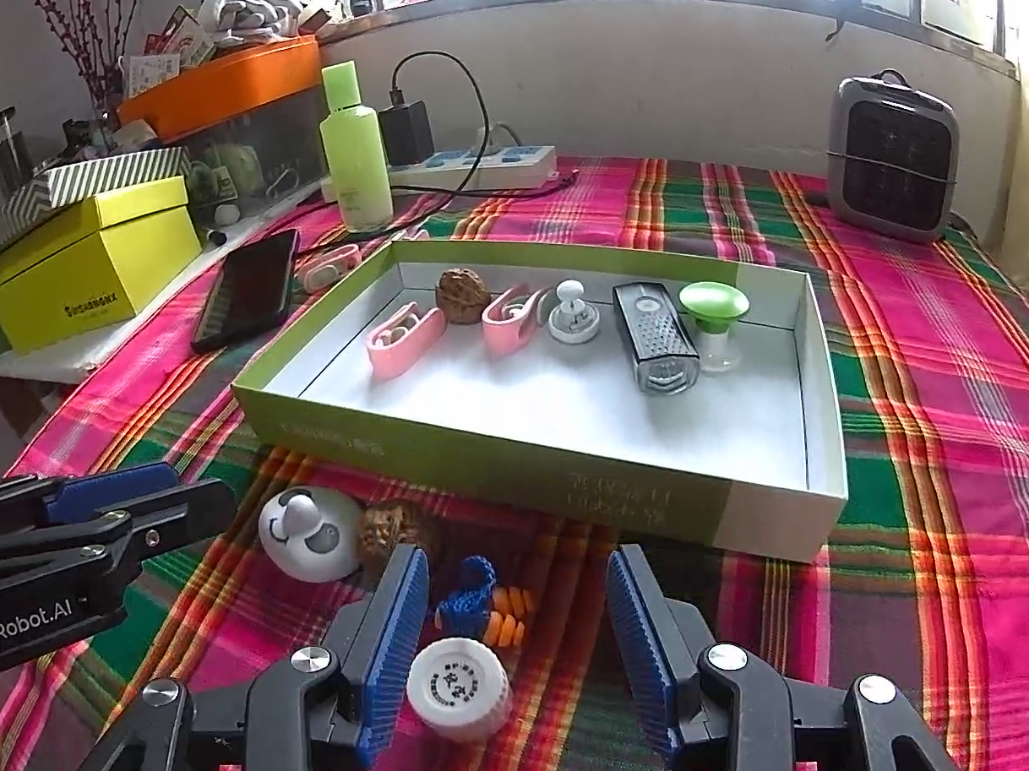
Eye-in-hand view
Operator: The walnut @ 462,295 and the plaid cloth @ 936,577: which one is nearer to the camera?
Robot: plaid cloth
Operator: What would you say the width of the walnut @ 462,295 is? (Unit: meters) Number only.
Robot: 0.028
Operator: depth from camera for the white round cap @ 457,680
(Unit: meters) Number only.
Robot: 0.125
